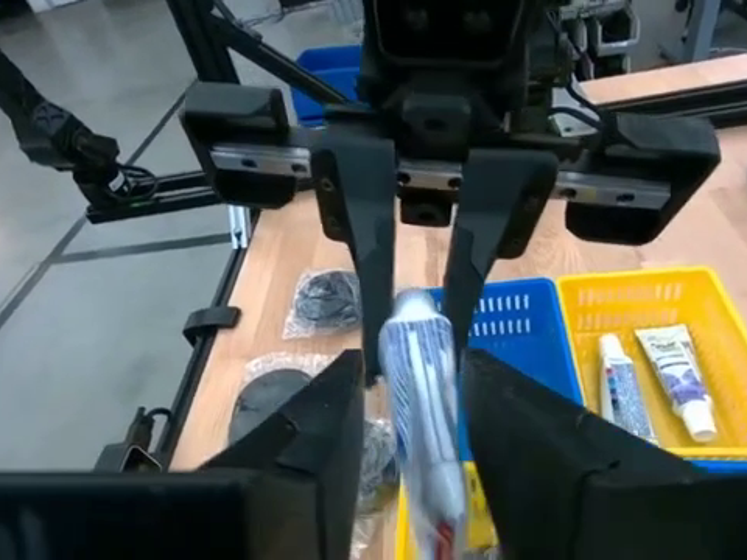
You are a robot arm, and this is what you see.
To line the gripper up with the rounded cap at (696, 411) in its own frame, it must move 14.1 cm down.
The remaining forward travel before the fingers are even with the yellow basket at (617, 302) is 27.0 cm.
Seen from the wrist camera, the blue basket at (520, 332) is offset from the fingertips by 12.4 cm to the right.
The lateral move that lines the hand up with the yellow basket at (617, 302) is 19.1 cm to the right.
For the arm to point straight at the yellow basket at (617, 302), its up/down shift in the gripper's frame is 9.9 cm down.
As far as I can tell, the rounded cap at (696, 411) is 33.1 cm from the camera.
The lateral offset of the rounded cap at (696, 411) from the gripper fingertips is 21.1 cm to the right.
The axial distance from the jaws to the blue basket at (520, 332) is 29.2 cm.
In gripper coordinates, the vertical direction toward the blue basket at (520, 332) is down.
